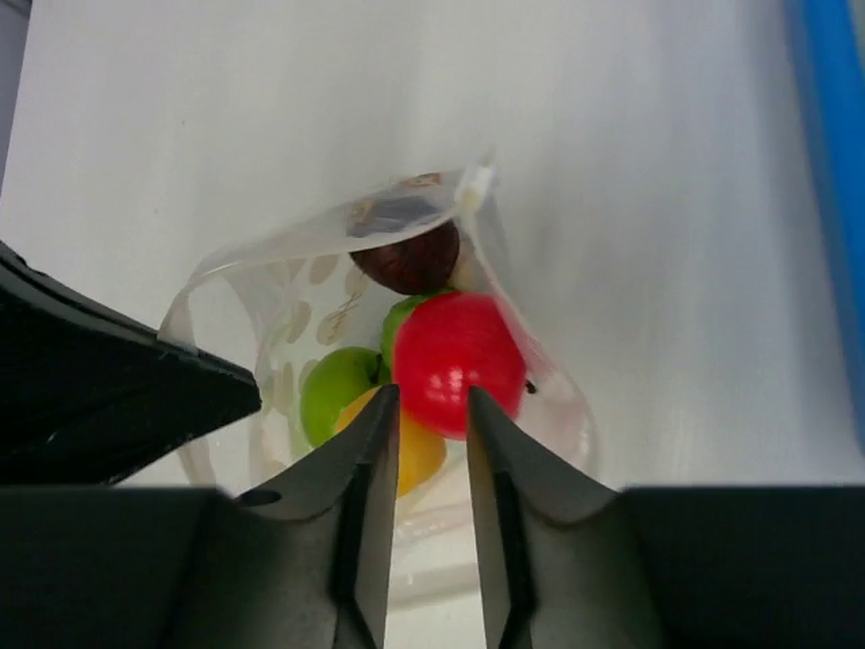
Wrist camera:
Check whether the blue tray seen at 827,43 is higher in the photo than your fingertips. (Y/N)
Y.
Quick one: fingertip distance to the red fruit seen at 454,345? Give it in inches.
The straight-line distance between the gripper tips and the red fruit seen at 454,345 is 4.5in.
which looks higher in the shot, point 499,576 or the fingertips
The fingertips are higher in the shot.
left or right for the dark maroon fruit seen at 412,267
Compared with the jaws, the dark maroon fruit seen at 412,267 is off to the left.
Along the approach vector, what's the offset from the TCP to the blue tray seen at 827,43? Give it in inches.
The axial distance from the jaws to the blue tray seen at 827,43 is 6.1in.
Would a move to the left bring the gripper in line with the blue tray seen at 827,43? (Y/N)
N.
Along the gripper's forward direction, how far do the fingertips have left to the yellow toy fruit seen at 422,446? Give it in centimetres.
For the fingertips to be even with the yellow toy fruit seen at 422,446, the arm must advance 6.3cm.
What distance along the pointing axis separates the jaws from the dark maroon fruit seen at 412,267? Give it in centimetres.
Projected onto the approach axis, the distance from the fingertips to the dark maroon fruit seen at 412,267 comes to 14.8cm.
